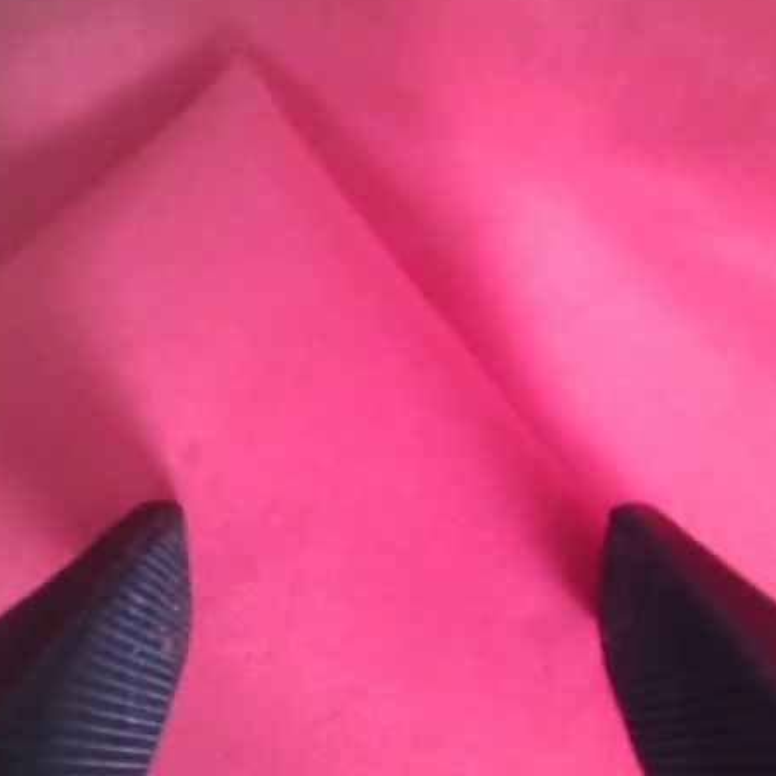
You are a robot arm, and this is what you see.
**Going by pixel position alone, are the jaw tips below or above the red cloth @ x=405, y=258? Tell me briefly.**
The jaw tips appear below the red cloth @ x=405, y=258 in the image.

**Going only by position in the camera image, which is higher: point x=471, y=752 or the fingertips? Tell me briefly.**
In the camera image, the fingertips appear higher than point x=471, y=752.

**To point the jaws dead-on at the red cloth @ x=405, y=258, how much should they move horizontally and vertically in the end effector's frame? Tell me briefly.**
It needs 0.1 centimeters right and 3.6 centimeters up.

